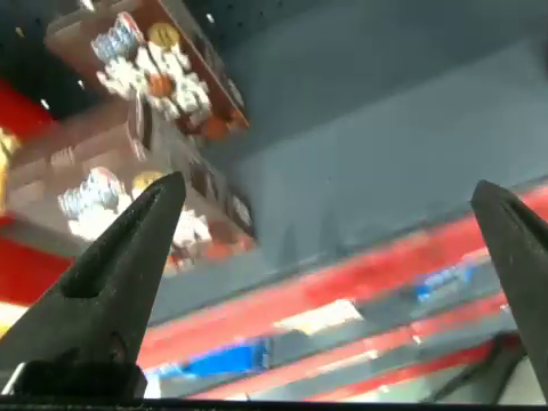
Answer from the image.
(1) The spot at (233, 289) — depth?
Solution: 30.2 centimeters.
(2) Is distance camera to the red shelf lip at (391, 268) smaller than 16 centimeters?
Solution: Nope.
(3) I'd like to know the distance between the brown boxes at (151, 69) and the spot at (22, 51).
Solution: 20.3 centimeters.
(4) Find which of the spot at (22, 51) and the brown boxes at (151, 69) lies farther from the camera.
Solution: The spot at (22, 51).
